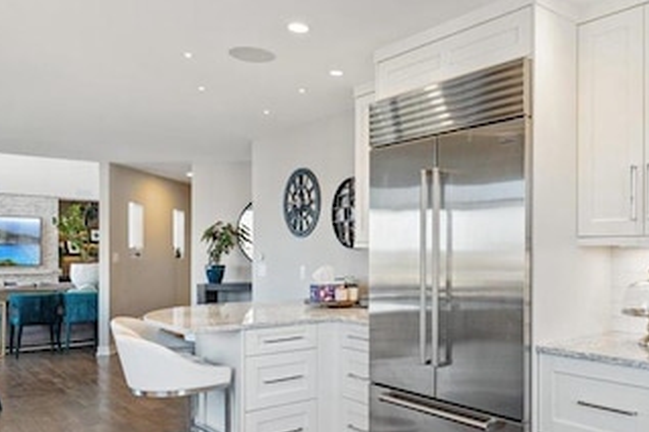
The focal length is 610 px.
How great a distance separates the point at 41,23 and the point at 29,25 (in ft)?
0.28

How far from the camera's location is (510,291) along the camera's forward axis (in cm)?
252

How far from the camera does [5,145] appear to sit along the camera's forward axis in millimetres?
7377

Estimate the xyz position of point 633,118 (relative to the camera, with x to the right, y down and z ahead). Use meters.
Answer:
(1.33, -0.42, 2.47)

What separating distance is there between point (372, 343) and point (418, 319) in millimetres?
443

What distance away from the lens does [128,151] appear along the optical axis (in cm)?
758

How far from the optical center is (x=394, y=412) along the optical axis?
3082 mm

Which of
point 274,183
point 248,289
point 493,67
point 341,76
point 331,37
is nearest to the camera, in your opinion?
point 493,67

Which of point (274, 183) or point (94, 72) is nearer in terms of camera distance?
point (94, 72)

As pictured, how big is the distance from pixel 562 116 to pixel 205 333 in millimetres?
2257

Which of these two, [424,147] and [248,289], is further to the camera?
[248,289]

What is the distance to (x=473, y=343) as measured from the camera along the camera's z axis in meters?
2.69

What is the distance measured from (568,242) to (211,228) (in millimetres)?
6174

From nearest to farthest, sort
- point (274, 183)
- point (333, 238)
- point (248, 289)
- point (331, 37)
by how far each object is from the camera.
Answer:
point (331, 37), point (333, 238), point (274, 183), point (248, 289)

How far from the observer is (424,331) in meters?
2.91

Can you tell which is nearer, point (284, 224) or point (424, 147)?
point (424, 147)

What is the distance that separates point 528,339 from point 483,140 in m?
0.91

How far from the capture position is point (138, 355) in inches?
132

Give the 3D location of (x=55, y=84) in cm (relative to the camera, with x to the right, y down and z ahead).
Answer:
(-180, -90, 473)

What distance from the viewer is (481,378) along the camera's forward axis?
264 centimetres

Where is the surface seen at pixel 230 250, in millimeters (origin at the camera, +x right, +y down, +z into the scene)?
(-1158, 466, 8268)

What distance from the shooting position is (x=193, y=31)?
11.4ft

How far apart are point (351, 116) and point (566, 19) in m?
2.52
